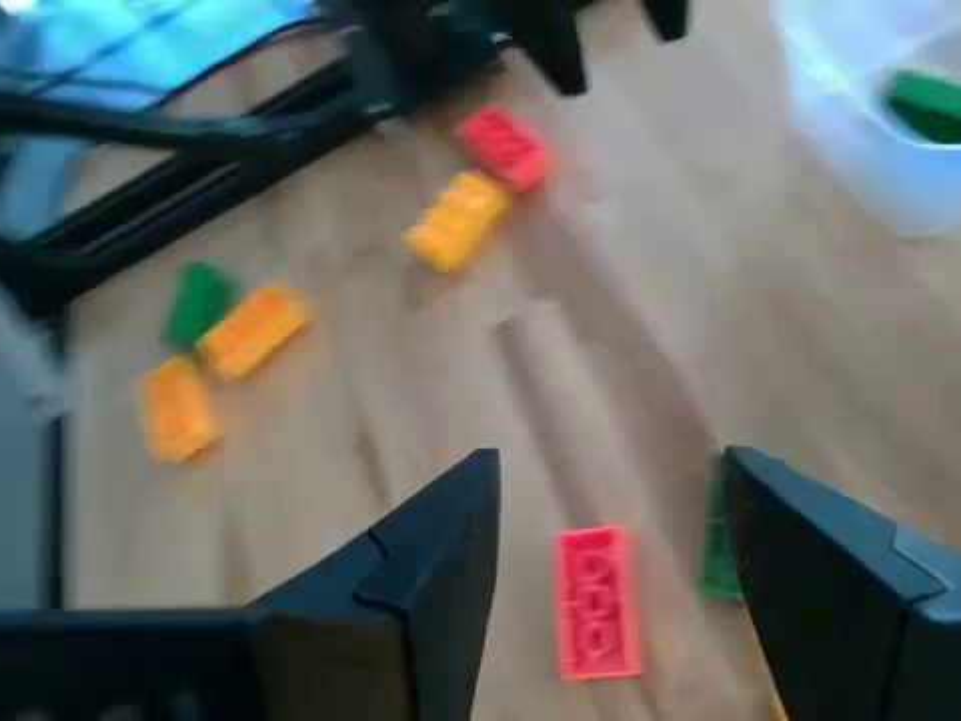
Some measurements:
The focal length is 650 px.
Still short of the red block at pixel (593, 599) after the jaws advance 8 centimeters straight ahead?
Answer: yep
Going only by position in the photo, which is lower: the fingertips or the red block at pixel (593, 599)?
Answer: the red block at pixel (593, 599)
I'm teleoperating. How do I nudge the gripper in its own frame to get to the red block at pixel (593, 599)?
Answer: right 0.6 centimeters, down 15.3 centimeters and forward 14.7 centimeters
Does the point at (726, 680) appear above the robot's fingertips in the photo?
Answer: nope
